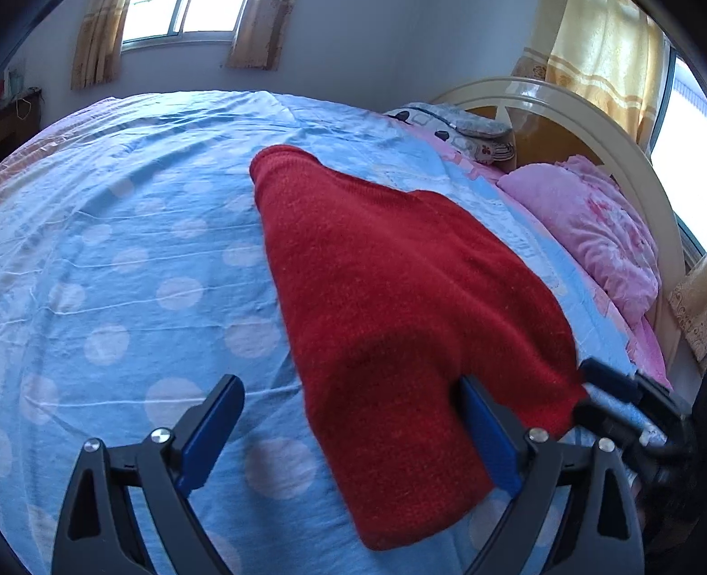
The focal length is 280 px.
What's the depth to pixel (x=277, y=489)? Reply in plain English.
Pixel (x=277, y=489) sits about 8.5cm away.
What's the depth to pixel (x=269, y=285)? Reply in plain English.
Pixel (x=269, y=285) sits about 16.3cm away.
What's the depth to pixel (x=375, y=270)? Reply in plain English.
Pixel (x=375, y=270) sits about 12.1cm away.
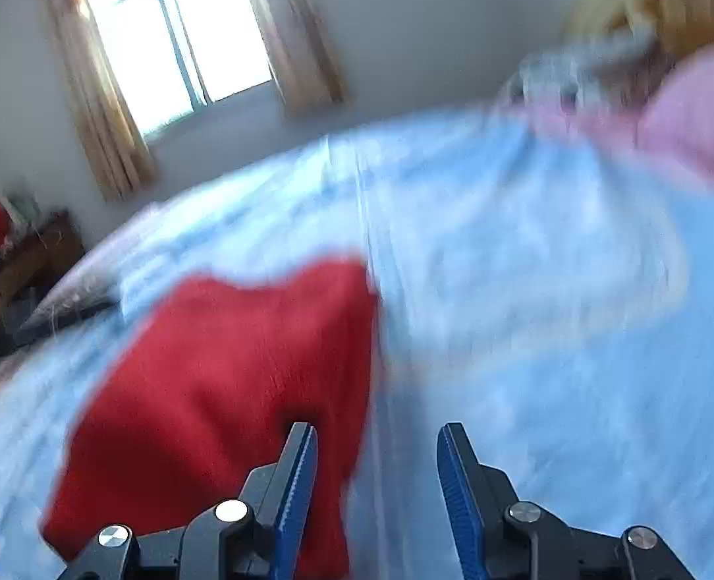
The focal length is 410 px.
What's the depth to pixel (x=541, y=517)? Reply in plain English.
Pixel (x=541, y=517) sits about 6.6cm away.
What's the depth to pixel (x=486, y=396)? Reply in plain English.
Pixel (x=486, y=396) sits about 19.8cm away.
What's the depth to pixel (x=205, y=67)? Reply in plain English.
Pixel (x=205, y=67) sits about 181.7cm away.
